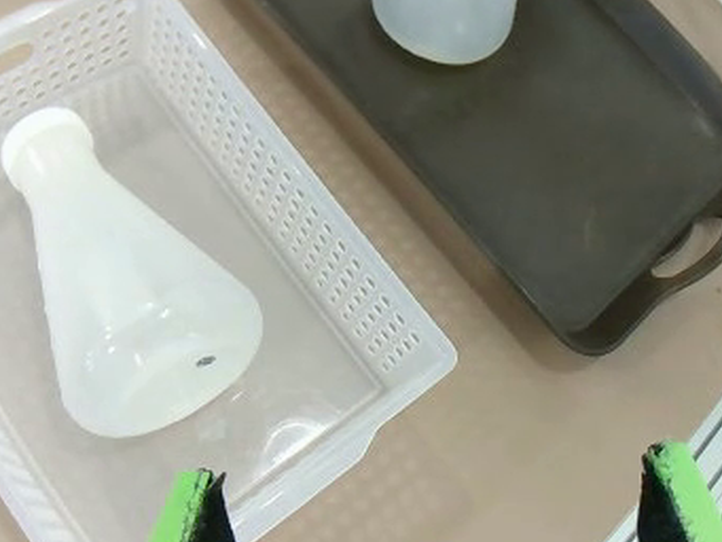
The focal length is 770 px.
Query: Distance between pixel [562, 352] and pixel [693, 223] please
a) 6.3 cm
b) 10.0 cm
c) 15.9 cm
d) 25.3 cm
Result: c) 15.9 cm
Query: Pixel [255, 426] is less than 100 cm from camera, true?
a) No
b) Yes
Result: b) Yes
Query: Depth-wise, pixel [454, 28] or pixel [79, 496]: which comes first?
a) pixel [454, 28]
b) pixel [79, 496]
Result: b) pixel [79, 496]
